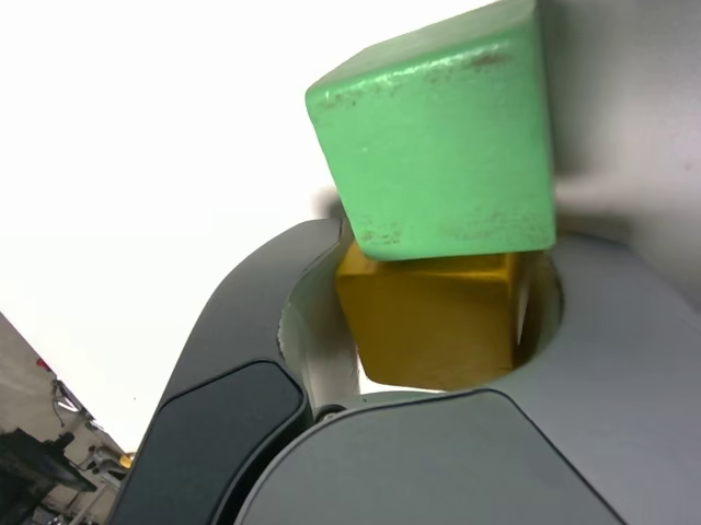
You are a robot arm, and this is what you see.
1. How far is the green cube @ (438,131) from me, looking through this camera (centimetres)? Digits only.
7.5
2. Work out how far the green cube @ (438,131) is from the surface at (79,211). I need it in centimetres. Digits only.
18.5
3. Which is the far one, the surface at (137,97) or the surface at (497,36)?
surface at (137,97)
4. Compared to the surface at (589,350), how much farther from the lens is the surface at (79,211) (centimetres)? Digits only.
13.1
